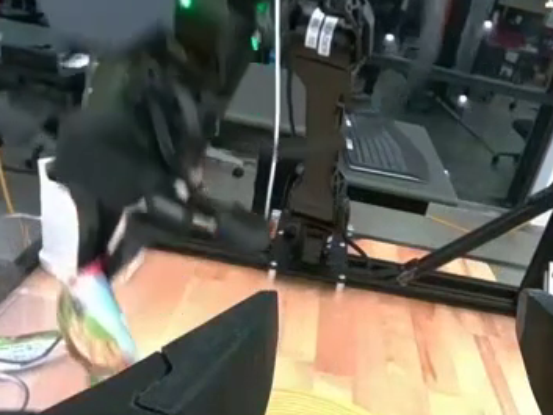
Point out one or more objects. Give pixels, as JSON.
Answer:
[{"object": "bar", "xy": [3, 348]}]

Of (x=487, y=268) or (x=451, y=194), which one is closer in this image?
(x=487, y=268)

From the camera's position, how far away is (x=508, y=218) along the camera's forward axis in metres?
0.735

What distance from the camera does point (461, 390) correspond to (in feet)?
2.045

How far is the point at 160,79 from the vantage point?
0.279 meters

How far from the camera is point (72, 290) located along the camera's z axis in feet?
1.191

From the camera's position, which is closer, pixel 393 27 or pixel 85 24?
pixel 85 24

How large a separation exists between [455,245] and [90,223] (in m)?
0.586

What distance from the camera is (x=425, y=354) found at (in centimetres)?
68.1

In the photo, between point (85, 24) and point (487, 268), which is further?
point (487, 268)

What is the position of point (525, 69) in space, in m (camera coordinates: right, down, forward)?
(1.807, -1.003, 3.509)

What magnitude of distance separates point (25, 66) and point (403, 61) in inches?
100.67

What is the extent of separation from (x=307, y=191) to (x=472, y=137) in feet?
11.055

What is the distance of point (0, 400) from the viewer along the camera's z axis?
1.703ft

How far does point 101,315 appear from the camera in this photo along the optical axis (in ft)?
1.179

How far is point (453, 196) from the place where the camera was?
43.58 inches

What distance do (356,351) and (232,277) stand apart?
0.225 meters

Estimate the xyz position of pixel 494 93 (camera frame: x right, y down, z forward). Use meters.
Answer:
(1.611, -0.847, 3.602)
